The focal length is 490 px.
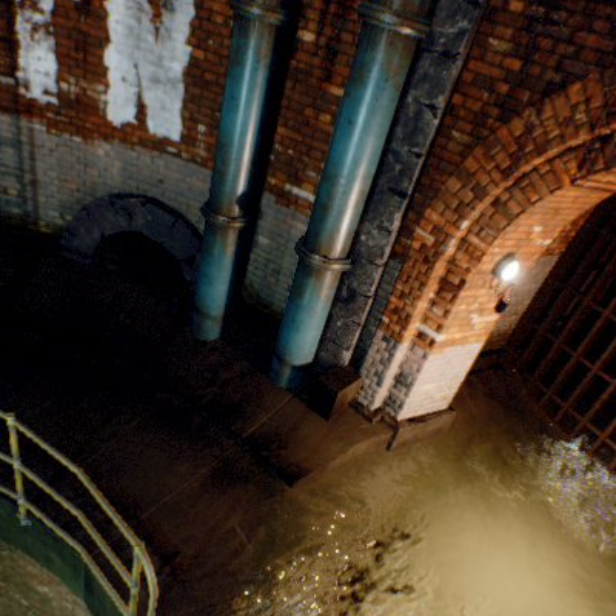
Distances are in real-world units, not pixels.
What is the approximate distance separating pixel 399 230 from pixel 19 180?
4969mm

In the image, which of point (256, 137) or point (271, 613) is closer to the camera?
point (271, 613)

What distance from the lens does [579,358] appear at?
693cm

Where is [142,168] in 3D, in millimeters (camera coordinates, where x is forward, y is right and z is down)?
(6275, -2078, -1721)

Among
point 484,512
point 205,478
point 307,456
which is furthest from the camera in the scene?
point 484,512

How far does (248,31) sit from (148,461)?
424cm

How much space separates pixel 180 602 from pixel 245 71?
4.80 metres

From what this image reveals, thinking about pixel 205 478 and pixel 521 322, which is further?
pixel 521 322

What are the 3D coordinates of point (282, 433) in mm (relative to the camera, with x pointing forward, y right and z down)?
(5558, -293, 1456)

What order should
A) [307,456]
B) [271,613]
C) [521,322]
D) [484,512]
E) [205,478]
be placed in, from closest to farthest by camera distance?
[271,613], [205,478], [307,456], [484,512], [521,322]

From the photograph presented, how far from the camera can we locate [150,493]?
15.1 feet

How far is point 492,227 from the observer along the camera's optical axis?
461cm

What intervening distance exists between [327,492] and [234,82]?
4.27m

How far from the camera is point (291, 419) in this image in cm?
573

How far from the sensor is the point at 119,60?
18.8 feet

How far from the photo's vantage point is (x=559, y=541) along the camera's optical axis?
568 cm

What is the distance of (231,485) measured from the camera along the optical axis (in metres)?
4.93

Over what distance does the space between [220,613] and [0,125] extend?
609 cm

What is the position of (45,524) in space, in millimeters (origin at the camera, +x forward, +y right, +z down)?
(4101, -2287, 1891)

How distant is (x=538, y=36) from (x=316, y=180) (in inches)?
93.9

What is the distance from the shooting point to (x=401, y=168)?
4.82m

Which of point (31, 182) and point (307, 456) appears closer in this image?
point (307, 456)

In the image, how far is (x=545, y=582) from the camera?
5144 mm
